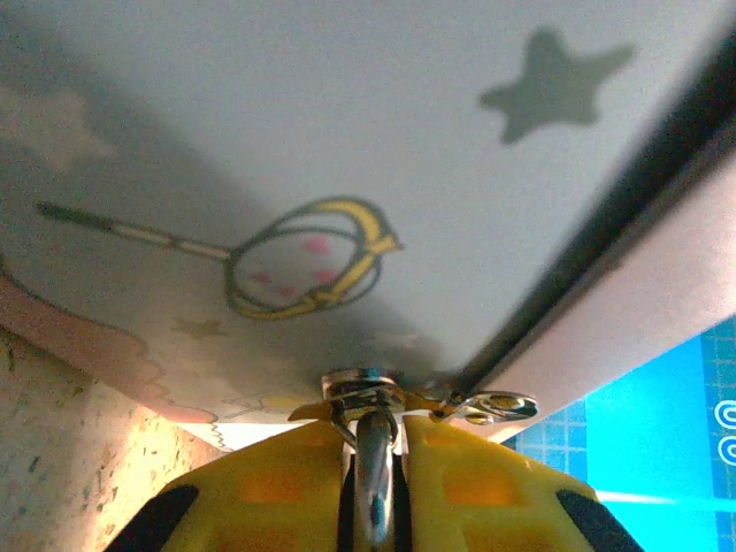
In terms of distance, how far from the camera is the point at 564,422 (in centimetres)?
70.7

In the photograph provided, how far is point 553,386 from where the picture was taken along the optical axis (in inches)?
2.99

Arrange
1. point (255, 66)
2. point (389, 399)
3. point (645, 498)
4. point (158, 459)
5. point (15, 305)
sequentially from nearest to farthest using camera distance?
point (255, 66) < point (15, 305) < point (389, 399) < point (158, 459) < point (645, 498)

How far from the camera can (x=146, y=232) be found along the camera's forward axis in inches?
1.72

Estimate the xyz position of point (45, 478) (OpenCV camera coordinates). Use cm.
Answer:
(-4.6, 2.9, 6.3)

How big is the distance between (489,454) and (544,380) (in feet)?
0.051

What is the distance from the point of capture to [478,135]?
34 mm

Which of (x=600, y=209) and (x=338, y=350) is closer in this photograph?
(x=600, y=209)

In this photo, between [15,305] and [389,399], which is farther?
[389,399]

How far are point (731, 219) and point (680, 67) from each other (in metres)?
0.016

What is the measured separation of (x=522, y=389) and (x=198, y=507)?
0.054 metres

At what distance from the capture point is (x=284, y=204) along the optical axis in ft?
0.133

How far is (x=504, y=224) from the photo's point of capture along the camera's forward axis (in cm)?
4.3

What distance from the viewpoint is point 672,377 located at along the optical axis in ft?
2.384

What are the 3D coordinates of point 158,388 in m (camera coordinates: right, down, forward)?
(-0.037, 0.020, 0.079)

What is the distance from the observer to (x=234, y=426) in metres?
0.104

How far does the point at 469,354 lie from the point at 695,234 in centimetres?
3.5

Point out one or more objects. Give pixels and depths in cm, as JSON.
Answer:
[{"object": "silver shackle", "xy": [375, 460], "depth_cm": 6.7}]
